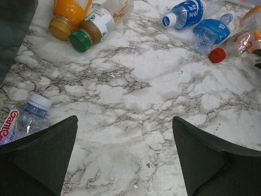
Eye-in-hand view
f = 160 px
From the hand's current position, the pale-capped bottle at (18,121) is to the left.
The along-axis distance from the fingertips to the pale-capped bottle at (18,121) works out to 1.7 in.
